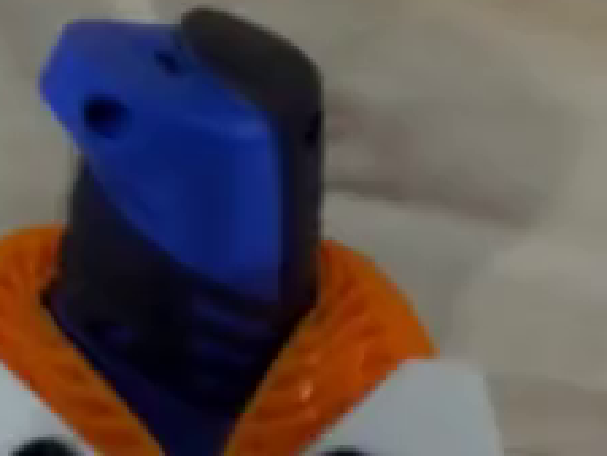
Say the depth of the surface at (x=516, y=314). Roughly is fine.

12 inches.

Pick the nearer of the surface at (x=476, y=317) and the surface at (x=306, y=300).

The surface at (x=306, y=300).

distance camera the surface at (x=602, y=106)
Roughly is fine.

12 inches or so.

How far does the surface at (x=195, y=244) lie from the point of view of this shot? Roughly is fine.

6 inches, roughly.

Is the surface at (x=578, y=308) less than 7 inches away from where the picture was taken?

nope

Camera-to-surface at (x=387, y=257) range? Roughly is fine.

About 12 inches from the camera.

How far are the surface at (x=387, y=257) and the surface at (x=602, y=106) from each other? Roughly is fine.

They're about 3 inches apart.

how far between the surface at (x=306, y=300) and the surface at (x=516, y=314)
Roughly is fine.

6 inches

